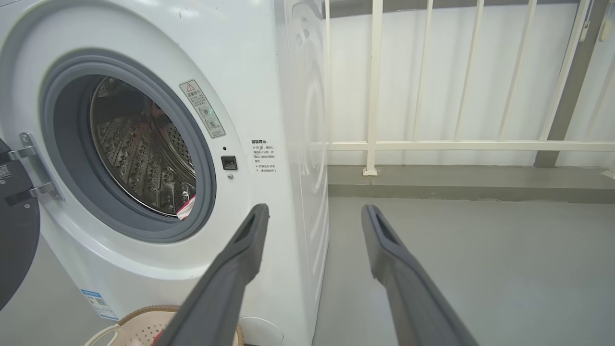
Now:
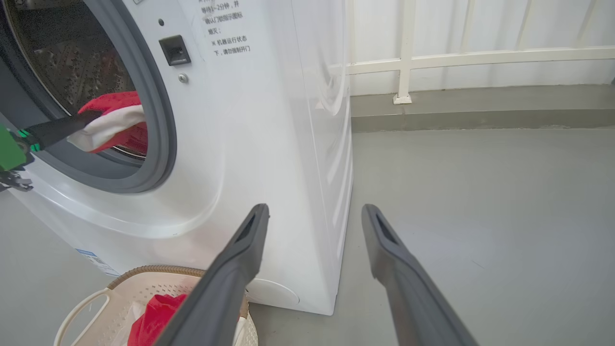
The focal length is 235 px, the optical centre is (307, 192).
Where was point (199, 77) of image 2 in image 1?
[241, 177]
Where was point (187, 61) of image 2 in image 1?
[235, 168]
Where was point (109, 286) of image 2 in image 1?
[119, 322]
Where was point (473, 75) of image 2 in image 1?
[426, 156]
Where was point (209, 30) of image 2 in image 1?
[255, 160]
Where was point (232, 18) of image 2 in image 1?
[269, 157]
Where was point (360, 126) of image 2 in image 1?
[335, 192]
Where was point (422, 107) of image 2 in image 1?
[386, 180]
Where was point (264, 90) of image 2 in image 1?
[280, 189]
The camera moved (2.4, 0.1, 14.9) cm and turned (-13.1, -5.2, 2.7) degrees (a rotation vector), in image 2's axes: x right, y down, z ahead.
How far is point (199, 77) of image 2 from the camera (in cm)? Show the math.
Match in image 1: (241, 177)
Lens distortion: small
Corrected for the turn = (241, 177) rotated by (13.1, 5.2, -2.7) degrees = (259, 125)
Shift in x = 259 − 199 = 60 px
Pixels from centre = 259 − 307 = -48 px
Depth = (focal length × move right − pixels from centre × move ahead) ÷ shift = (235 × 2.4 − (-48) × 14.9) ÷ 60 = (564 − (-715.2)) ÷ 60 = 1279.2 ÷ 60 = 21.3 cm
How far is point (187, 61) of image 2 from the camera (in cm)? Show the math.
Match in image 1: (235, 168)
Lens distortion: small
Corrected for the turn = (235, 168) rotated by (13.1, 5.2, -2.7) degrees = (253, 116)
Shift in x = 253 − 187 = 66 px
Pixels from centre = 253 − 307 = -54 px
Depth = (focal length × move right − pixels from centre × move ahead) ÷ shift = (235 × 2.4 − (-54) × 14.9) ÷ 66 = (564 − (-804.6)) ÷ 66 = 1368.6 ÷ 66 = 20.7 cm
